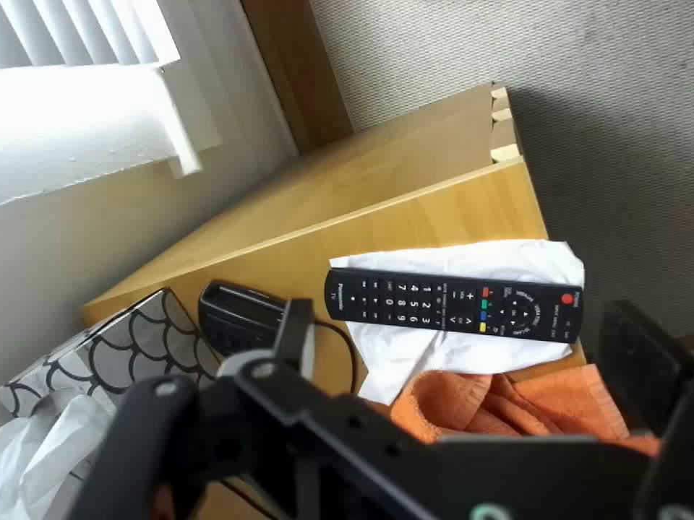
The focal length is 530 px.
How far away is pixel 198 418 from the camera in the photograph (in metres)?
0.106

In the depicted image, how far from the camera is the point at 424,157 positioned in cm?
58.4

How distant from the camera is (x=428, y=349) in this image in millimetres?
479

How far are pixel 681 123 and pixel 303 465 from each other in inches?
45.91

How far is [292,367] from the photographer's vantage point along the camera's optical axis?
11.8 cm

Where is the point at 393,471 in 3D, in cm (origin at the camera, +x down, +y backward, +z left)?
(3.2, -7.9, -0.7)

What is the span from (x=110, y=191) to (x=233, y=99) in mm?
473

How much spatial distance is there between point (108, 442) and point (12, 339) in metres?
0.532

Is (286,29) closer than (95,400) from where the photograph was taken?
No

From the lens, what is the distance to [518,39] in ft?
3.475

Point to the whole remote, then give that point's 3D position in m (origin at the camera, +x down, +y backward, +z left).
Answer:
(455,305), at (0.038, -0.444, -0.091)

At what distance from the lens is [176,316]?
0.537 m

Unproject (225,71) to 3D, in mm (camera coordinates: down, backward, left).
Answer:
(-393, -1109, 252)

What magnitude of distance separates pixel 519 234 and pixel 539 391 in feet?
0.467

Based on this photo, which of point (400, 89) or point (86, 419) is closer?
point (86, 419)

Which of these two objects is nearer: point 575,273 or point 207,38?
point 575,273

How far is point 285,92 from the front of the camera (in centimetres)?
132.0

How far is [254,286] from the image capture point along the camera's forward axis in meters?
0.516
